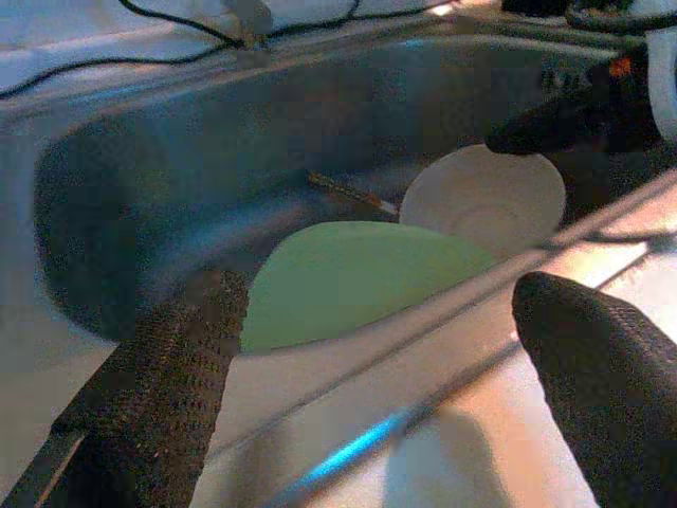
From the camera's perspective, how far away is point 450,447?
0.369 feet

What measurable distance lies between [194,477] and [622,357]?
2.93 inches

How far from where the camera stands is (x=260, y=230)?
1.645ft

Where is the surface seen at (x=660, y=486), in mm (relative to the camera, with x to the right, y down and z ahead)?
(45, 33, 61)

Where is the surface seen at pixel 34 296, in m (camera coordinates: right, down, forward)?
(-0.123, 0.016, 0.168)

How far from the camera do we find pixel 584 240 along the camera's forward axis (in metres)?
0.167

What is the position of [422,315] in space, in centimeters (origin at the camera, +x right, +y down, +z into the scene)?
(2.6, 2.0, 14.3)

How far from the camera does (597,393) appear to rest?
0.071 m

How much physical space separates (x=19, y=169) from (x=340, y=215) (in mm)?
326

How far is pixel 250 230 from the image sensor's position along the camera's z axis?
49.7cm

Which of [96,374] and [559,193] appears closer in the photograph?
[96,374]

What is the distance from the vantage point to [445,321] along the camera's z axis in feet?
0.461

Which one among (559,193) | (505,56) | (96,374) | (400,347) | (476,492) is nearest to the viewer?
(96,374)

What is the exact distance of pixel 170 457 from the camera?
0.067 m

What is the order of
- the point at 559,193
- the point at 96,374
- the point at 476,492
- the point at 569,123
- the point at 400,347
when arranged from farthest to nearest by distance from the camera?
the point at 559,193 → the point at 569,123 → the point at 400,347 → the point at 476,492 → the point at 96,374

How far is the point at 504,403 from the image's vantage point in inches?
4.71

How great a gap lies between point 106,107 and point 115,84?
0.050 meters

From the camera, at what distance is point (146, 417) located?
6.1 cm

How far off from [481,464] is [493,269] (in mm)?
73

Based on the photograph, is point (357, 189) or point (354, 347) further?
point (357, 189)

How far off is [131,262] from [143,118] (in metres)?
0.134

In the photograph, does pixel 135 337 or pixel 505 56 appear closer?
pixel 135 337

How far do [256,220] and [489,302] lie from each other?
392mm
